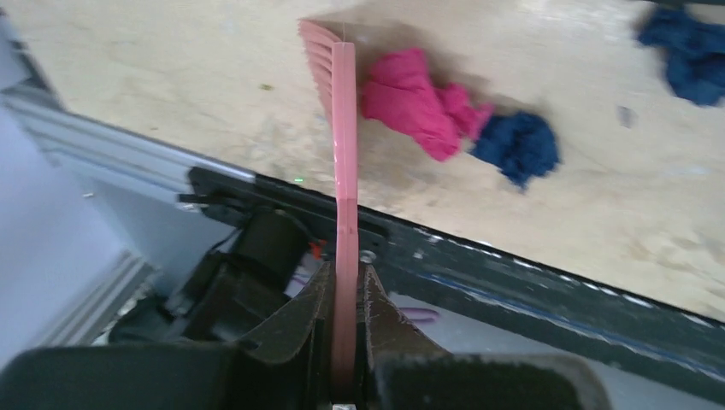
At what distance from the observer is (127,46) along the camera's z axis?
0.265 metres

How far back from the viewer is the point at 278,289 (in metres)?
0.306

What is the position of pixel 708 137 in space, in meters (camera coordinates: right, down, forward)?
(0.174, -0.037, 0.186)

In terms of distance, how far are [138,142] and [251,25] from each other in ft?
0.650

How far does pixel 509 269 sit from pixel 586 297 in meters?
0.067

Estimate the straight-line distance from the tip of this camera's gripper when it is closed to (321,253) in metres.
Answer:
0.231

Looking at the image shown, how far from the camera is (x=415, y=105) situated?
0.612 ft

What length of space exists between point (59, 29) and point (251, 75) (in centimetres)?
16.1

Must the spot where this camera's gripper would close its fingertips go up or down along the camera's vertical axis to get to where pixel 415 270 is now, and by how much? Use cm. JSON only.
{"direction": "down", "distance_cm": 3.6}

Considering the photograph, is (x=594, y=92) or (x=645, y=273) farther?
(x=645, y=273)

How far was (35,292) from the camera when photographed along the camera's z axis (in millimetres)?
450

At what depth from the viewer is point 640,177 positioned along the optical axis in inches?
8.46

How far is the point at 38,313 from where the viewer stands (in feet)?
1.518

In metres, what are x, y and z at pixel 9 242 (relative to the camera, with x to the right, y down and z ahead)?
(-0.397, 0.037, 0.403)

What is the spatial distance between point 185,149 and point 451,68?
10.06 inches

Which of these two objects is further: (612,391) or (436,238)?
(612,391)

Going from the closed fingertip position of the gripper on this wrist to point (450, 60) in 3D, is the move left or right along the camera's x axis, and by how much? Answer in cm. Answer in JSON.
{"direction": "right", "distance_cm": 5.3}

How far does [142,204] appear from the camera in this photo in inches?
17.39

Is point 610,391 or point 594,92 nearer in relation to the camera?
point 594,92

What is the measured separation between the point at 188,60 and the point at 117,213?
32.7 cm

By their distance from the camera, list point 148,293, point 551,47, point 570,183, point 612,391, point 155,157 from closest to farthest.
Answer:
point 551,47
point 570,183
point 155,157
point 612,391
point 148,293

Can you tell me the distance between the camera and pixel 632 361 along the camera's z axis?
35.1 centimetres

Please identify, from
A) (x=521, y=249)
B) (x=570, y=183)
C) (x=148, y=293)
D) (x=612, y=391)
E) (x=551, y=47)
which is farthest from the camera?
(x=148, y=293)

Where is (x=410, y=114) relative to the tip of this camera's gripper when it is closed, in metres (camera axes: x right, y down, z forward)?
(0.030, -0.073, 0.042)

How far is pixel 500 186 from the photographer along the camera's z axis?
25.3 centimetres

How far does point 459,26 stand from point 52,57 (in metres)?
0.329

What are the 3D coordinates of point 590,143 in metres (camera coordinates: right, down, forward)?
(0.127, -0.037, 0.209)
